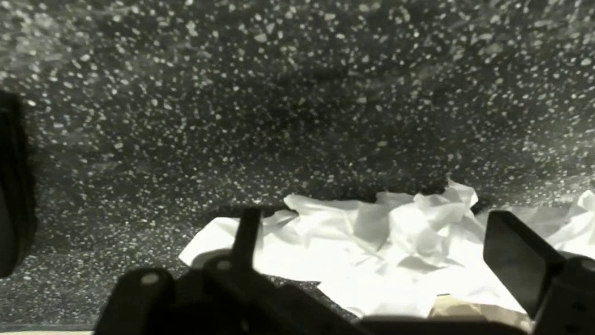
**farther from camera: pixel column 219, row 284 than the crumpled white paper at pixel column 352, row 247? Yes or no?**
no

**Check whether the distance from the camera to pixel column 506, row 173 is below 40 cm. Yes or no?**
yes

**Check whether the distance from the camera to pixel column 199, row 59 exceeds 8 cm. Yes or no?**
yes

**Find which of pixel column 51, row 253 and pixel column 319, row 35 lies farther from the camera. Answer in a sentence.**
When pixel column 51, row 253 and pixel column 319, row 35 are compared by camera distance, the farther is pixel column 51, row 253.

